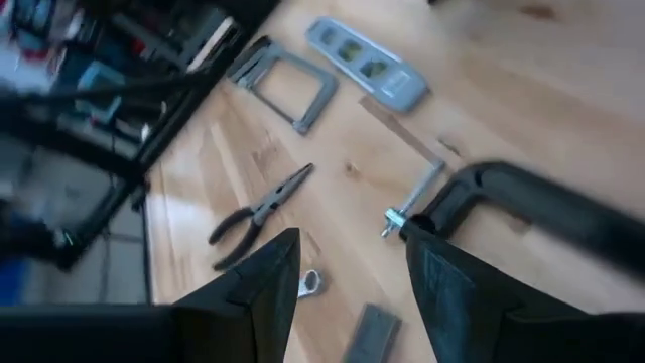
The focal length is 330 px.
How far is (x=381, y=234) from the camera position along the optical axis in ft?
0.798

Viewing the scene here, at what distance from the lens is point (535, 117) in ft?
0.706

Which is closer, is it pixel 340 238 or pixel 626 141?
pixel 626 141

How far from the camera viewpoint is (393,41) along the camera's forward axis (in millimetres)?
332

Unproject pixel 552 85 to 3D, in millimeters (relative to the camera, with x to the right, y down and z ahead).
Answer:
(153, -65, 216)

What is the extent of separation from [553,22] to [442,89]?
0.085 meters

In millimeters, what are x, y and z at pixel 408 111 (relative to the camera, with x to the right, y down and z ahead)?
(74, -62, 284)

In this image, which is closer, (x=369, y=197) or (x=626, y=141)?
(x=626, y=141)

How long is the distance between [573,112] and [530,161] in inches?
1.55

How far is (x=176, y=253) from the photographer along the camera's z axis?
0.438 metres

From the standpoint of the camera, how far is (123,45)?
2.136 meters

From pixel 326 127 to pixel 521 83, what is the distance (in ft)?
0.593

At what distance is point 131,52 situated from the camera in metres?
2.182

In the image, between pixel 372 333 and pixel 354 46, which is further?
pixel 354 46

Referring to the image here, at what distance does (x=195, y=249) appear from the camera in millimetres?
413

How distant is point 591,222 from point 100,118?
2.843 m

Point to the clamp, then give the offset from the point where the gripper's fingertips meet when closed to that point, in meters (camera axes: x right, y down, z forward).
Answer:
(524, 202), offset (0.106, -0.007, 0.080)

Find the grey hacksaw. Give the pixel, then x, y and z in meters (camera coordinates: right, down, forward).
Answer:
[287, 86], at (-0.048, -0.126, 0.425)

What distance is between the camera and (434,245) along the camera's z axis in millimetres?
89
